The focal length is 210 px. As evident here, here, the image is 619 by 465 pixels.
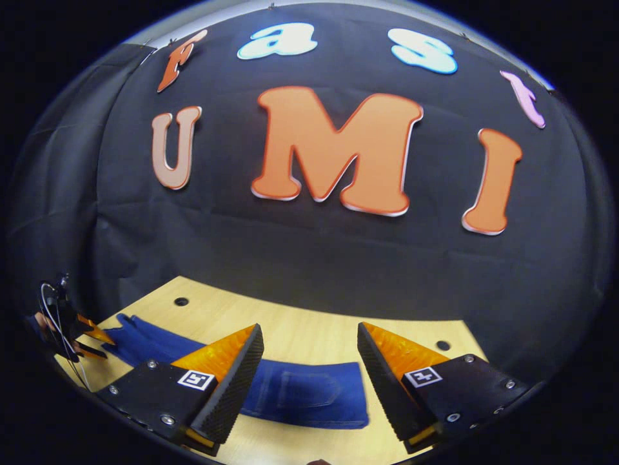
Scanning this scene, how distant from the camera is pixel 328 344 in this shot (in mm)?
512

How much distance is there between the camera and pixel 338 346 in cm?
50.7

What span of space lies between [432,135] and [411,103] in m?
0.100

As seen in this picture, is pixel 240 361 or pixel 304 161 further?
pixel 304 161

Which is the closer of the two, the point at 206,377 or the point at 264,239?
the point at 206,377

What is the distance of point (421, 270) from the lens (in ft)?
1.692

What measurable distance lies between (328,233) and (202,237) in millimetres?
428

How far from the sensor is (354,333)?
56.9 cm

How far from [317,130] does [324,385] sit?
0.661 metres

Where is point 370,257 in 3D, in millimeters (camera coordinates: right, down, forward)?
(165, 75, 534)

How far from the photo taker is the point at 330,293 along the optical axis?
24.32 inches

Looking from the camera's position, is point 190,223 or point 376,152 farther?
point 190,223

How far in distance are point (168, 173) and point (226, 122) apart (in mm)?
299

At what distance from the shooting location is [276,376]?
14.61 inches

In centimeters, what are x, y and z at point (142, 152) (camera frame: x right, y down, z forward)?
(-64.5, -36.3, 54.5)

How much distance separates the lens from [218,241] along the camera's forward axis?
0.626 m

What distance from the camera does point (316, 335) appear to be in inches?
21.52

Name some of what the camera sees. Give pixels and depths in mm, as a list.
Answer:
- little square tags [196,379]: 59 mm
